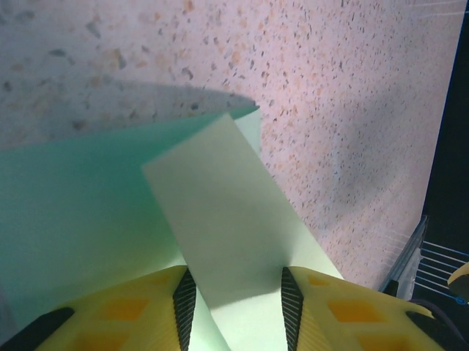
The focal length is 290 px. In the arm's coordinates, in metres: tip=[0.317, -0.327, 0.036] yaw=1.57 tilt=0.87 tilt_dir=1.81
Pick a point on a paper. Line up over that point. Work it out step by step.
Paper: at (238, 230)
Spot straight below the gripper: (238, 279)
Offset right in the image ≈ 0.003 m
Offset up in the image ≈ 0.016 m
Image right, in the arm's axes = (cos(yaw), sin(yaw)) = (cos(1.57), sin(1.57)) = (0.001, 1.000)
Image up, in the arm's axes = (-sin(yaw), cos(yaw)) = (-1.000, 0.001)
Move = offset right × image right + offset up × image up = 0.003 × (0.001, 1.000) + 0.016 × (-1.000, 0.001) = (-0.016, 0.003) m
Goal = tip + move = (0.317, -0.327) + (-0.016, 0.003) = (0.301, -0.324) m
Length of the move = √((-0.016)² + 0.003²) = 0.016 m
Lined up before the move (within 0.02 m)? 0.016 < 0.02, so yes
